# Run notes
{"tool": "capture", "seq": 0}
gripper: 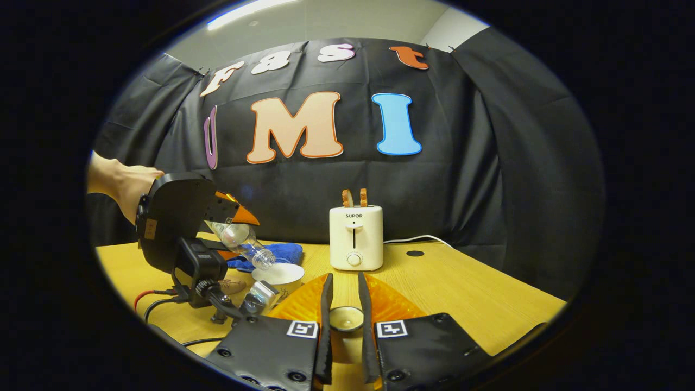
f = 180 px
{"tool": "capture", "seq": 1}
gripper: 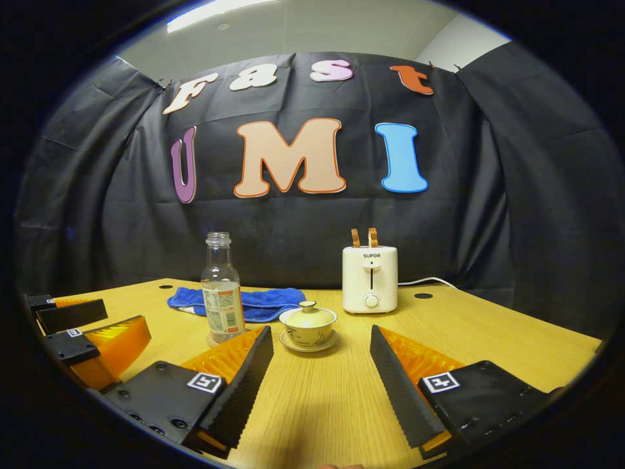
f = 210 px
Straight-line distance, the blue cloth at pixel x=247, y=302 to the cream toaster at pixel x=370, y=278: 12 in.
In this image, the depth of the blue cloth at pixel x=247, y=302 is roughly 18 in.
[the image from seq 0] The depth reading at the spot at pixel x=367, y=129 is 24 in.
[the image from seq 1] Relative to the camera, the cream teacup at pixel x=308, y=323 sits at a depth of 11 in.
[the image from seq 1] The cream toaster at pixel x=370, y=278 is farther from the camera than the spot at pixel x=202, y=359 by 14 in.
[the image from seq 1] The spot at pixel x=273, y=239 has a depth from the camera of 29 in.
